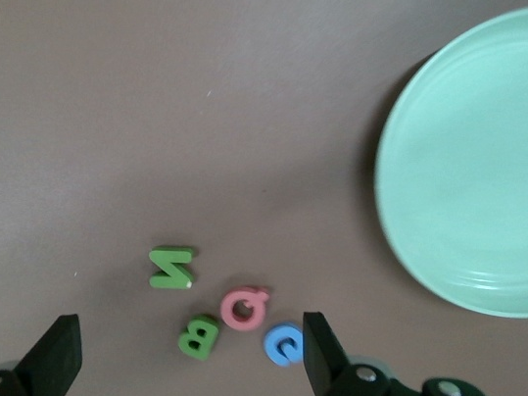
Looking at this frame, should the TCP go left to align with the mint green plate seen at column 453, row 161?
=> nope
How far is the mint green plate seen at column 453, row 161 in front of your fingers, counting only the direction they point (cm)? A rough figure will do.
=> 10 cm
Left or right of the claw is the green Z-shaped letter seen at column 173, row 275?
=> left
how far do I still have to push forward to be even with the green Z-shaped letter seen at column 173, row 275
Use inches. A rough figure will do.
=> 5 in
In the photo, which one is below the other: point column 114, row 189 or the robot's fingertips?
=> the robot's fingertips
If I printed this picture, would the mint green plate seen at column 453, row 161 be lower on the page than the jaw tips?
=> nope
